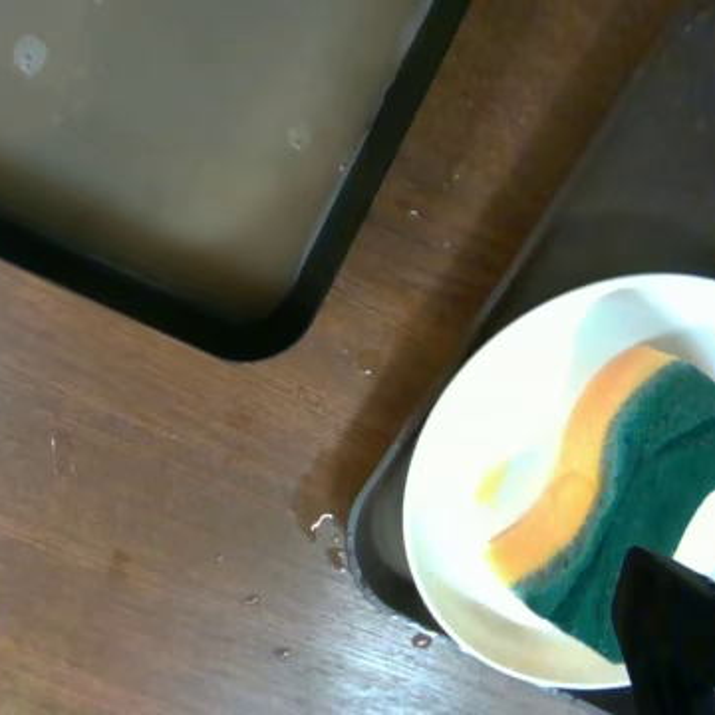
From which side should air be blown at the sponge to move it toward the photo's middle, left or right? -> right
Is the sponge inside a full-height crop that spans from the image's left edge to the gripper? -> no
